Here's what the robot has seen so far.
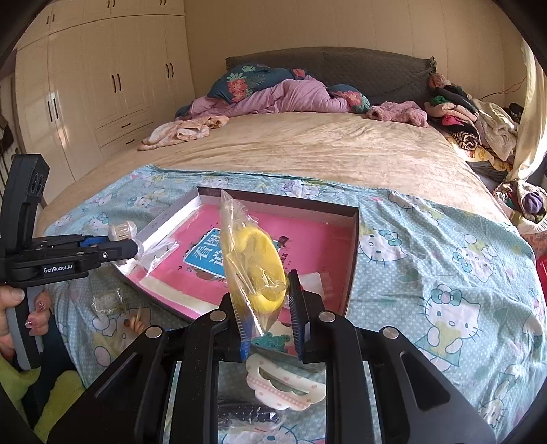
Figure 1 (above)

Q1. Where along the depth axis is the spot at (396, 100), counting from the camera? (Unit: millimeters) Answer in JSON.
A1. {"value_mm": 1333}

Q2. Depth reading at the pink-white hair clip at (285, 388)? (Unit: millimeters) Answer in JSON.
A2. {"value_mm": 135}

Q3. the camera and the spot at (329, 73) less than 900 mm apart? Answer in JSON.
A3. {"value": false}

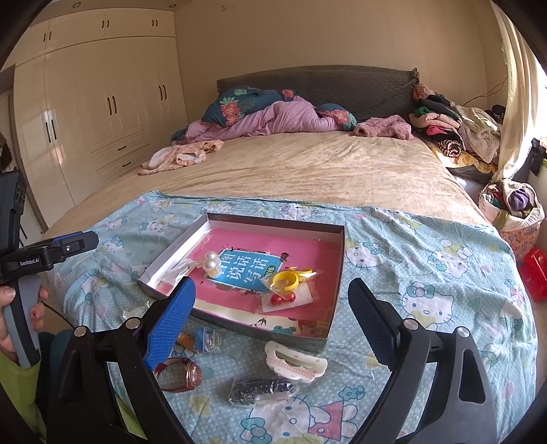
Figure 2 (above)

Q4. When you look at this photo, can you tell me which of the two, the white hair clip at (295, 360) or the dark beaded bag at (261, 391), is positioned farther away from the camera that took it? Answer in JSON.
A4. {"value": "white hair clip"}

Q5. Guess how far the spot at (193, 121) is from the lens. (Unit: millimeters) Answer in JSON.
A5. {"value_mm": 2621}

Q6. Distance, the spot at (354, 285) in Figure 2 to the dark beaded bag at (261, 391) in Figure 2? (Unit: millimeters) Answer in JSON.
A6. {"value_mm": 168}

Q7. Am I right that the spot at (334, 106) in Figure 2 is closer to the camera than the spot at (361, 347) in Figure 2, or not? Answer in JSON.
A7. {"value": false}

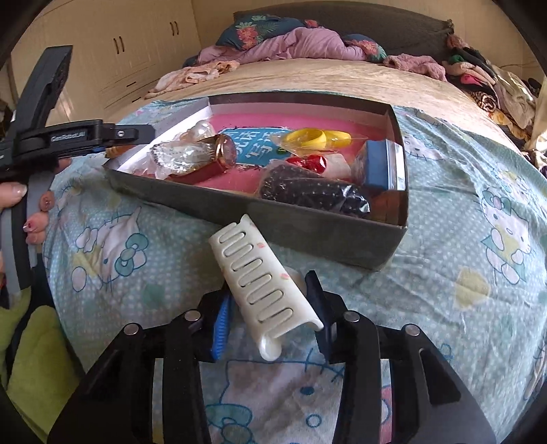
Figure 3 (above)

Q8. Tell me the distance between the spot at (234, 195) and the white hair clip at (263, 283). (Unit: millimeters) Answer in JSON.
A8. {"value_mm": 51}

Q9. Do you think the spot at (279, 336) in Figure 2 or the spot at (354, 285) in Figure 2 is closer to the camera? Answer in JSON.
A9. {"value": "spot at (354, 285) in Figure 2"}

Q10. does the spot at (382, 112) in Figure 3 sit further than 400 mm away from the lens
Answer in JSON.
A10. {"value": false}

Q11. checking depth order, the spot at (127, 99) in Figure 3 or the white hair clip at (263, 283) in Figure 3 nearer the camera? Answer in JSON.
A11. {"value": "white hair clip at (263, 283) in Figure 3"}

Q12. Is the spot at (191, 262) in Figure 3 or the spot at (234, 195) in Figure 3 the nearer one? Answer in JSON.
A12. {"value": "spot at (234, 195) in Figure 3"}

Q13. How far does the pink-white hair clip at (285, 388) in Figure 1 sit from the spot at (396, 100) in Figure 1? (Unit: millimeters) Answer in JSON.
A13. {"value_mm": 1991}

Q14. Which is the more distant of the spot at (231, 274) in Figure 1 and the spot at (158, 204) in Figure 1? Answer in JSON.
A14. {"value": "spot at (158, 204) in Figure 1"}

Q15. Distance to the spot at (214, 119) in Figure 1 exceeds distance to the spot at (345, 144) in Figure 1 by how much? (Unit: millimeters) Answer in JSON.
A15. {"value_mm": 450}

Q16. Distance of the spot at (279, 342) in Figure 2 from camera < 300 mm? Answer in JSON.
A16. {"value": true}

